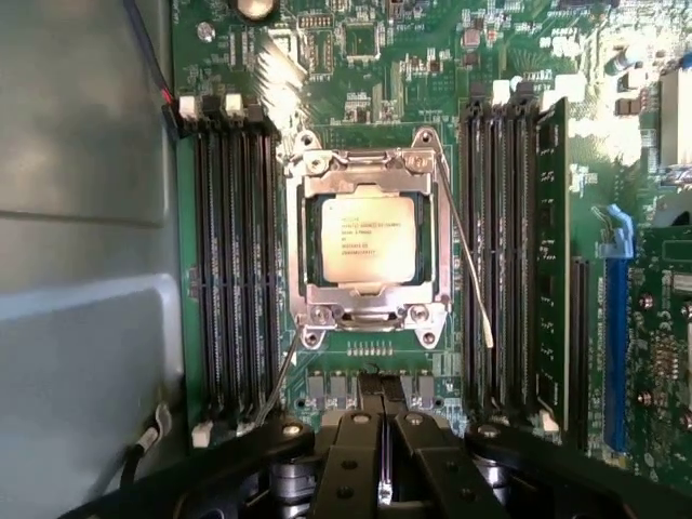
- Depth of the cpu at (368,240) from the viewer? Tell me briefly.
- About 19.4 centimetres.
- Work out how far the point at (546,296) is from the camera's viewpoint. Tell me briefly.
- About 18.5 centimetres.
- How far is the point at (31,195) located from the cpu at (368,240)? Tell me briefly.
- Estimated: 12.5 centimetres.
- How far from the camera would you say the green memory stick at (551,249) is? Tell me briefly.
- The camera is 17.9 centimetres from the green memory stick at (551,249).
- How far into the scene is the metal-framed socket at (364,164), counting from the camera? Tell me briefly.
- It's about 19.4 centimetres away.
- Camera distance of the point at (83,468)? Tell me briefly.
- Close to 13.8 centimetres.
